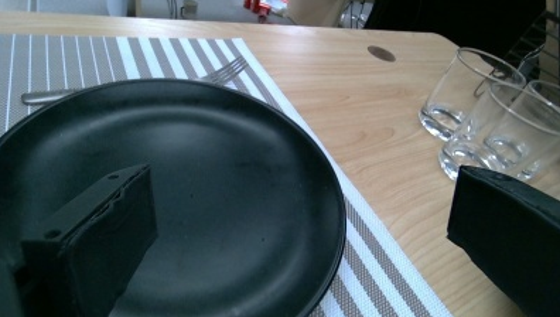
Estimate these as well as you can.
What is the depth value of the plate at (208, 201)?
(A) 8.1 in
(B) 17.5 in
(A) 8.1 in
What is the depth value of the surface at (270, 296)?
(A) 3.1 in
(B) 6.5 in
(B) 6.5 in
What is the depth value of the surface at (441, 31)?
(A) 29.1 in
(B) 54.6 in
(B) 54.6 in
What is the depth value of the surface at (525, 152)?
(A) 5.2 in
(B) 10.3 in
(B) 10.3 in
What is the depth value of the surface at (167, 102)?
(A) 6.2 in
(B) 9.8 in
(B) 9.8 in
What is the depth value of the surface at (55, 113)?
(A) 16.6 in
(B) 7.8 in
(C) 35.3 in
(B) 7.8 in
